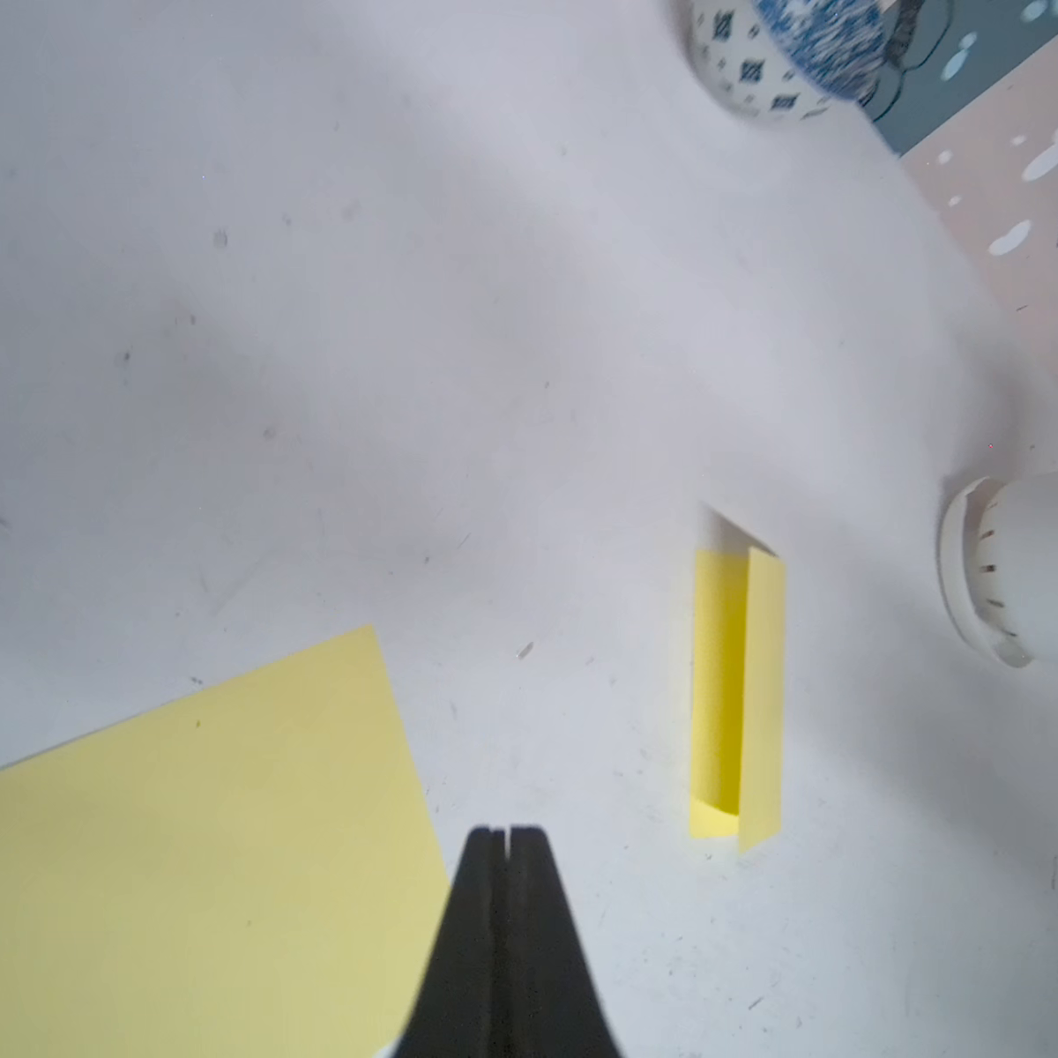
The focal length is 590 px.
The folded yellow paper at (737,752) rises 18mm from the tabletop.
